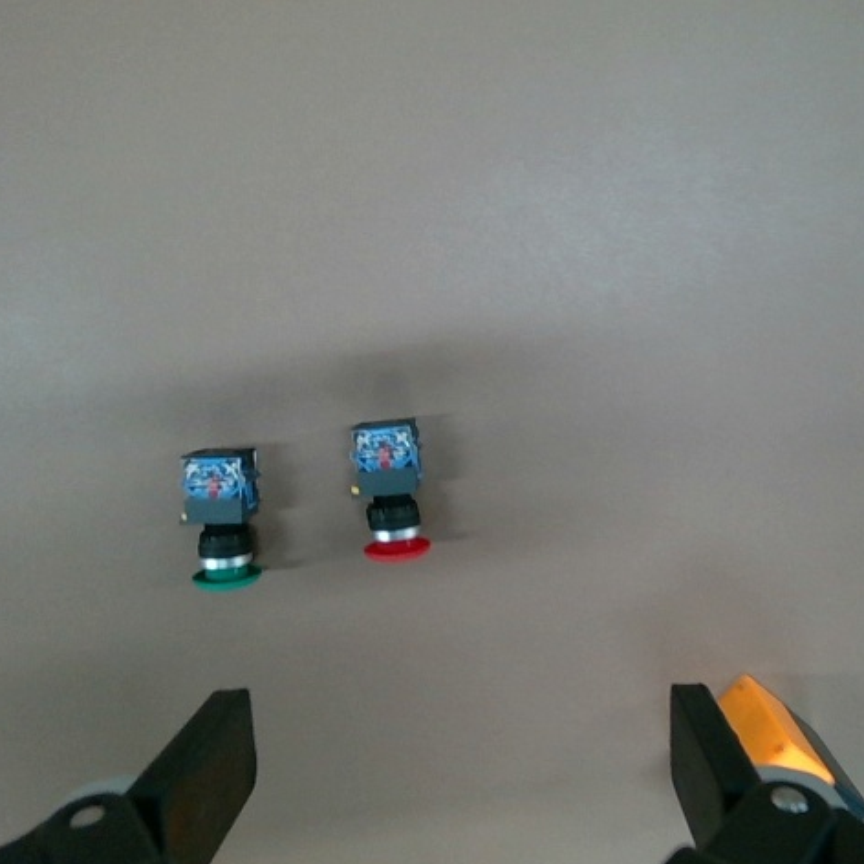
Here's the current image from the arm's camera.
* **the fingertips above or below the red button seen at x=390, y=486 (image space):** Below
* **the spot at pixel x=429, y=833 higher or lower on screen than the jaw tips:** Lower
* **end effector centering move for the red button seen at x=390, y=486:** Left: 2 inches, then up: 0 inches
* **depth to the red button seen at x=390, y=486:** 16 inches
